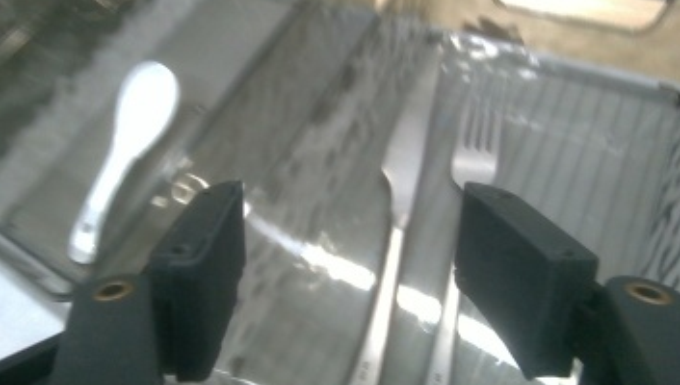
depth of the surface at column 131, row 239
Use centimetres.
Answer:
It's about 16.3 cm away.
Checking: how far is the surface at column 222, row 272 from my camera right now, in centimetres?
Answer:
Estimated at 8.3 cm.
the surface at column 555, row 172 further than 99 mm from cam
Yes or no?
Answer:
yes
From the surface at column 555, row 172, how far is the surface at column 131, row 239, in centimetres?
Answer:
Straight line: 21.5 cm.
